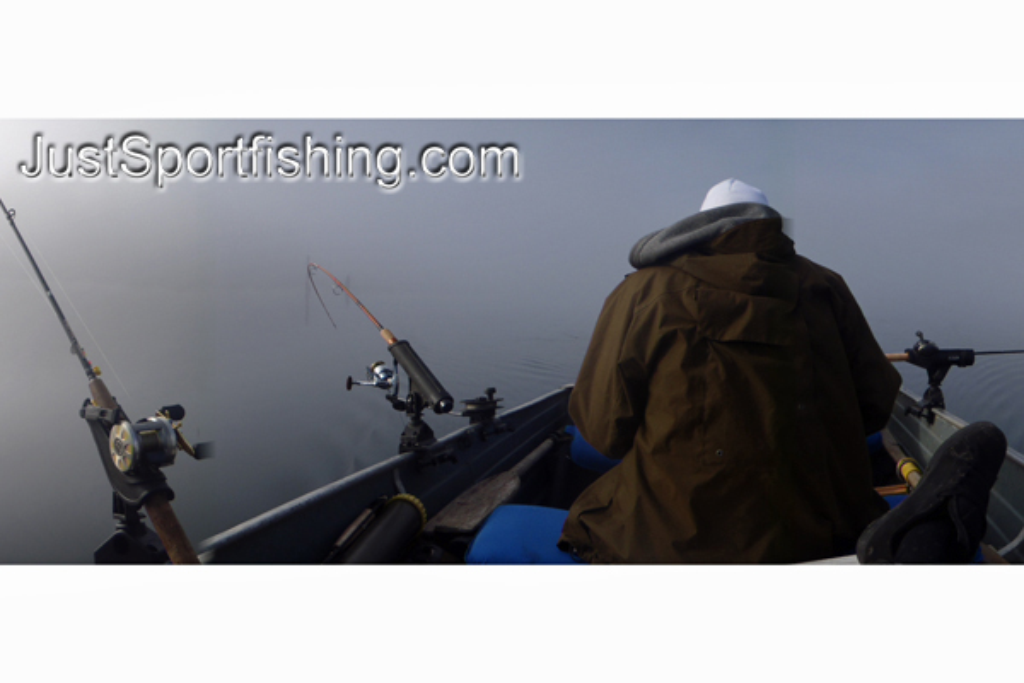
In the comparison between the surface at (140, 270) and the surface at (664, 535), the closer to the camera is the surface at (664, 535).
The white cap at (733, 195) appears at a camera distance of 4 feet.
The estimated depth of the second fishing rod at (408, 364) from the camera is 7 feet.
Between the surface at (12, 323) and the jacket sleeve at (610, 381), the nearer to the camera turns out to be the jacket sleeve at (610, 381).
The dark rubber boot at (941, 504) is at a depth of 4 feet.
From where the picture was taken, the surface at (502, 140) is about 7 feet away.
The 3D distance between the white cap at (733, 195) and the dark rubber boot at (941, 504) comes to 2 feet.
